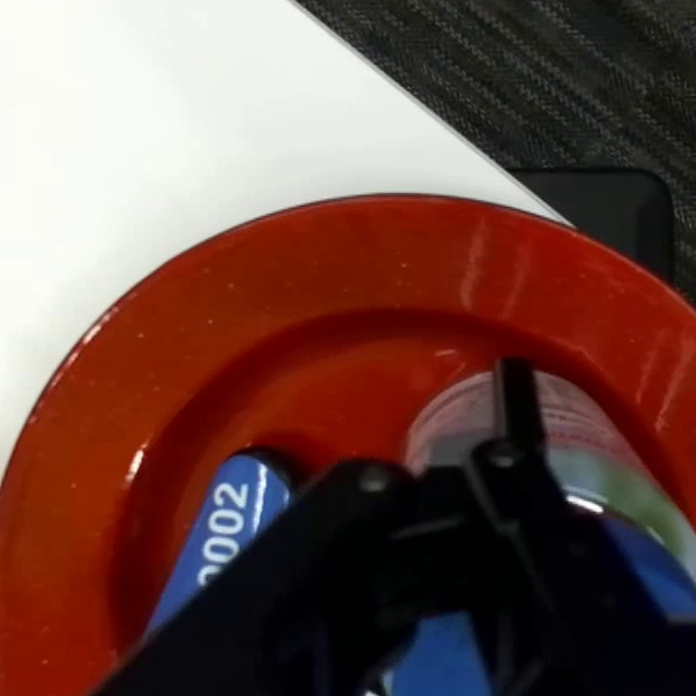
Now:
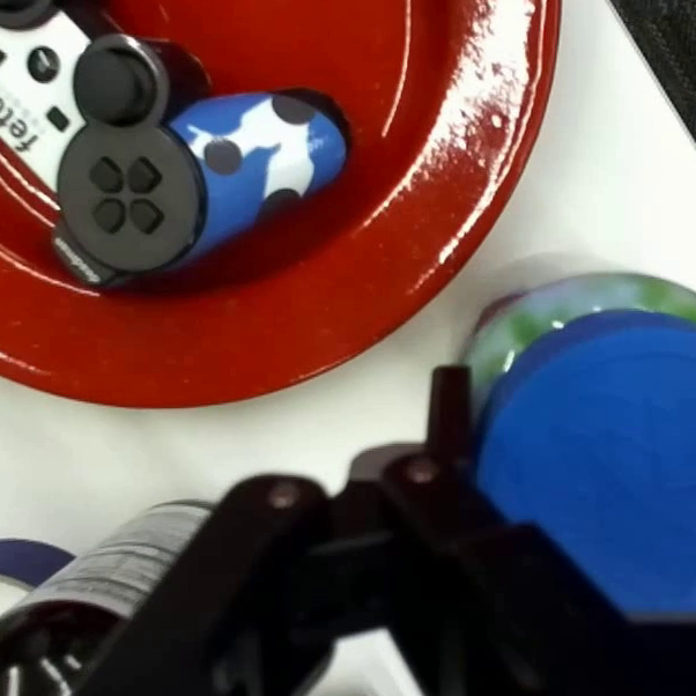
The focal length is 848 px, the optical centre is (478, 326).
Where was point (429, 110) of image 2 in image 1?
out of view
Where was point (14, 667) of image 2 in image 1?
out of view
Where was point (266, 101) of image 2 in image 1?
hidden
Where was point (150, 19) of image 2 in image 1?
hidden
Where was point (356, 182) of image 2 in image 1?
hidden
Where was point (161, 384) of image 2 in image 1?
out of view
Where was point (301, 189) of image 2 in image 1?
out of view
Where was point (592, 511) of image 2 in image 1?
out of view
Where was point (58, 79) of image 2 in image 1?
out of view
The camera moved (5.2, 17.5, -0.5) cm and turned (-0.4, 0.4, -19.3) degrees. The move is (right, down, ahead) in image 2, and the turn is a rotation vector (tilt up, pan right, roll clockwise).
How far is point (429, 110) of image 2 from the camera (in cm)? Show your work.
Match in image 1: out of view, so can't triangulate
Depth by eye: about 27.0 cm
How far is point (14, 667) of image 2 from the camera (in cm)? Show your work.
Match in image 1: out of view, so can't triangulate
Depth by eye: about 20.0 cm
